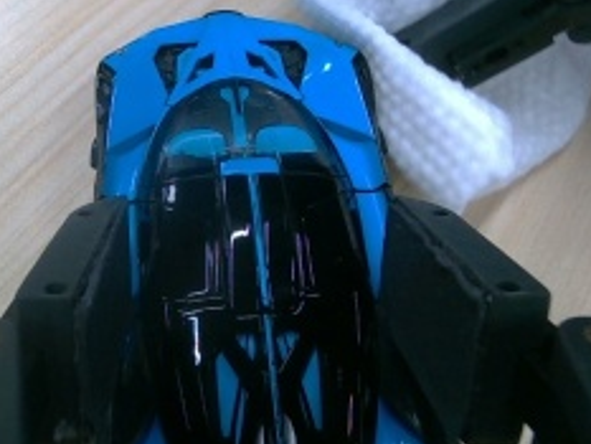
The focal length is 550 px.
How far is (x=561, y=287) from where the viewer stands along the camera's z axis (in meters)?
0.148

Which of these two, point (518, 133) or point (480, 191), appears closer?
point (480, 191)

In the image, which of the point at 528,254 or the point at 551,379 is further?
the point at 528,254

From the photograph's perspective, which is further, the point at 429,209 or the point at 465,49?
the point at 465,49

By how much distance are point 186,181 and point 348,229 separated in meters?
0.031

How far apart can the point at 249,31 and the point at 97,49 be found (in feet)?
0.165

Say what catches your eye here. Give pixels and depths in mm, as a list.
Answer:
- wipe [442, 128]: 137 mm

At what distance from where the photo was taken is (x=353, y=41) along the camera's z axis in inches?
5.67

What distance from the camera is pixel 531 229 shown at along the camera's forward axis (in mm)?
154

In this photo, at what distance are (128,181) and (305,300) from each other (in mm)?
46

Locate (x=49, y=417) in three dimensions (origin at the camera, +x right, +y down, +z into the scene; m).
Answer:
(-0.031, 0.025, 0.065)

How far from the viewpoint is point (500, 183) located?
0.140 meters

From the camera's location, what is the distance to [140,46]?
0.435ft

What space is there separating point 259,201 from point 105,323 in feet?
0.133

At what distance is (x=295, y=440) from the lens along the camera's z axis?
90mm

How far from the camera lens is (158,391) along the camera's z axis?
0.084 meters

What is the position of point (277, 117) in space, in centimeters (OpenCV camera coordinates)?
(-0.4, -2.4, 12.6)

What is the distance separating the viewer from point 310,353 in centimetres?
9.6
